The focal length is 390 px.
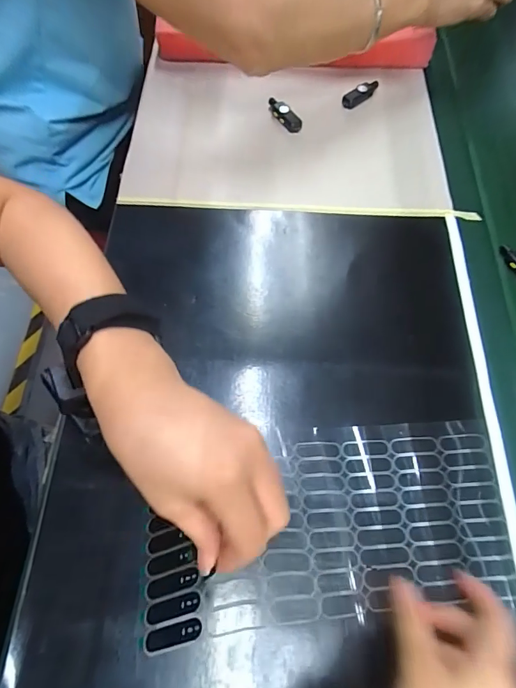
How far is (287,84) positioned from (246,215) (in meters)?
0.217

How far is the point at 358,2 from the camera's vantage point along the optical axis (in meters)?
0.403

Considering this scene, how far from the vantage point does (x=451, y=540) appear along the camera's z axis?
29.2cm

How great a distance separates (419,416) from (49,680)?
33.0 cm

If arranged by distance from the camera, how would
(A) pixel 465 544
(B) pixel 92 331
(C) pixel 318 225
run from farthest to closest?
(C) pixel 318 225, (A) pixel 465 544, (B) pixel 92 331

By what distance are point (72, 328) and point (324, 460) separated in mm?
209

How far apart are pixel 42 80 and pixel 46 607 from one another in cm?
59.8

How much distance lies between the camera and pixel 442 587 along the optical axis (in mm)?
277

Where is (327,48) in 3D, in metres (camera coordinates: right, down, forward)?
(0.075, -0.312, 0.416)

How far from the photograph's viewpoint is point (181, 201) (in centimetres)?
43.3

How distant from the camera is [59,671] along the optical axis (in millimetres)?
263

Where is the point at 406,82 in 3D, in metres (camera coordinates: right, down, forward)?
(0.199, -0.346, 0.518)

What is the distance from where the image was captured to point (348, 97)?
49.1 cm

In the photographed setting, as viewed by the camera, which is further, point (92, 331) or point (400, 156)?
point (400, 156)

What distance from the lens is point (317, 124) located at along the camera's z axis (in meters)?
0.488

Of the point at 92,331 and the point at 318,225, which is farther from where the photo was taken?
the point at 318,225

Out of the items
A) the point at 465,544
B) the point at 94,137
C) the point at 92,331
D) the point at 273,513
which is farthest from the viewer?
the point at 94,137

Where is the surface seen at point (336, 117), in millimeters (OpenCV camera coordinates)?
(100, -284, 491)

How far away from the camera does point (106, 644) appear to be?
27.0 cm

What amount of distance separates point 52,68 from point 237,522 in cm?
60.0

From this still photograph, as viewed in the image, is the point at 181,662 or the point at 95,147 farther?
the point at 95,147

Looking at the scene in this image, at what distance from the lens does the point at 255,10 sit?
14.36 inches

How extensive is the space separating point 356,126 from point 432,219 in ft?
0.540
